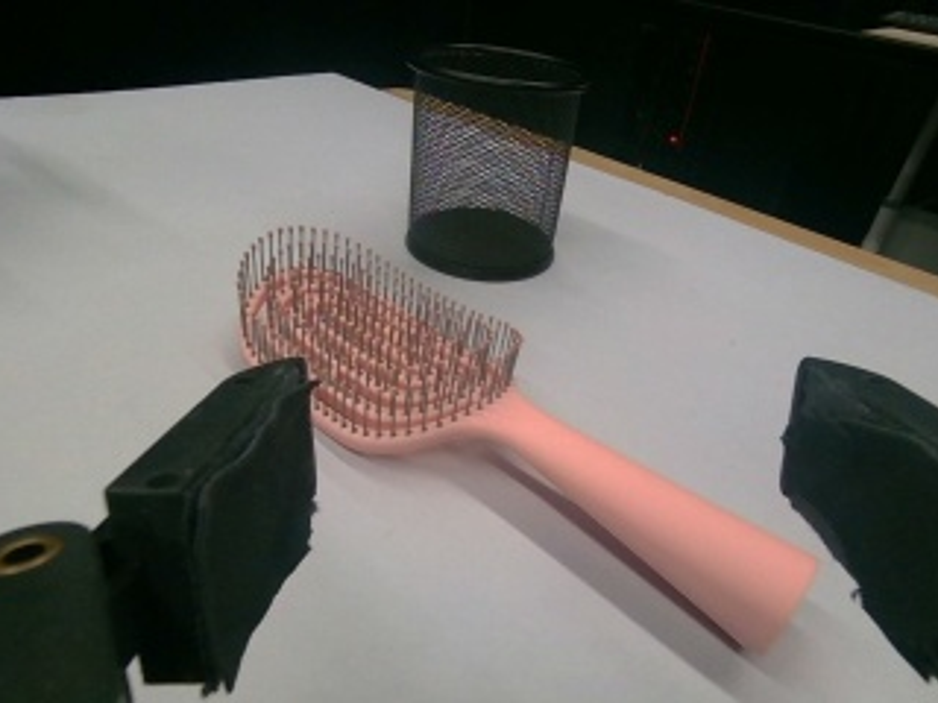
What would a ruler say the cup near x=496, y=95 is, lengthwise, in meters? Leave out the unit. 0.122
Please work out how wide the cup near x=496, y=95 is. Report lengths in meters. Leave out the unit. 0.075
